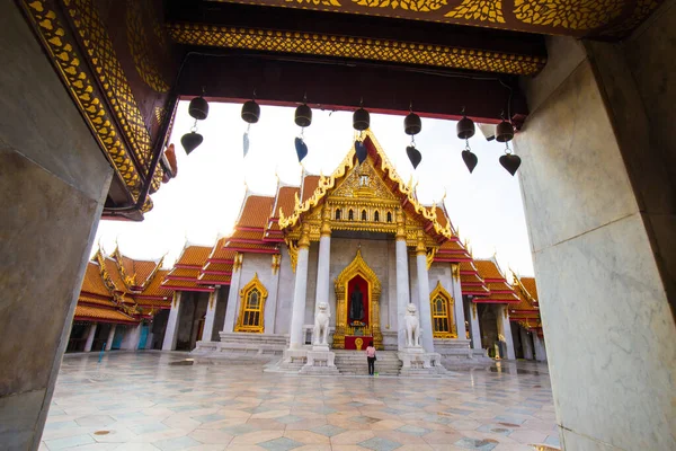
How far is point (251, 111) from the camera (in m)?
2.760
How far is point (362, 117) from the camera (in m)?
2.868
